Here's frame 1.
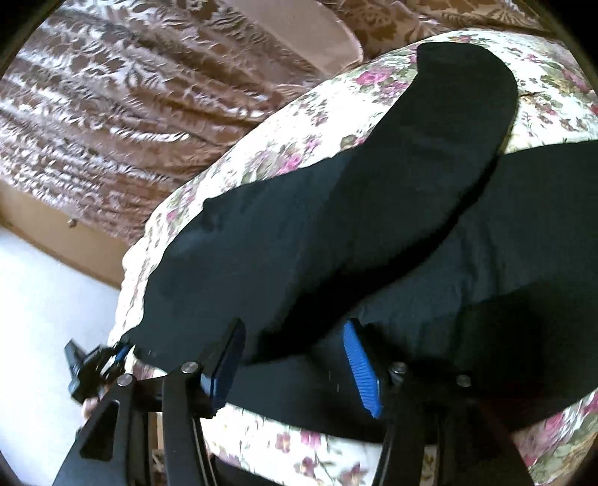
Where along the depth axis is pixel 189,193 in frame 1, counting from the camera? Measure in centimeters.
~57.0 cm.
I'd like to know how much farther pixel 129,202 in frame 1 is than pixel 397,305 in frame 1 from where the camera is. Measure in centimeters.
~52.6 cm.
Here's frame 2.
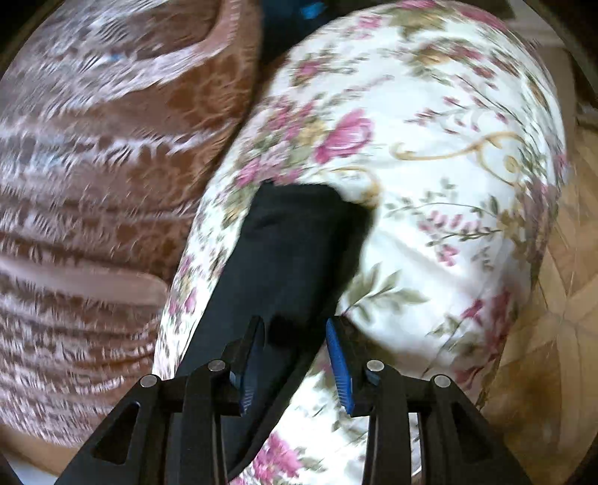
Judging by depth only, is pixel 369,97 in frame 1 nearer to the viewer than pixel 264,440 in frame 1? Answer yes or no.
No.
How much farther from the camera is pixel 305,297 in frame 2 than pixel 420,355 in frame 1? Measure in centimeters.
3.9 cm.
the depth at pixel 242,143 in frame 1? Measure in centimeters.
~44.9 cm.
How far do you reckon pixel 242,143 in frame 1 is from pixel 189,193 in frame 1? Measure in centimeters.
~22.7 cm.
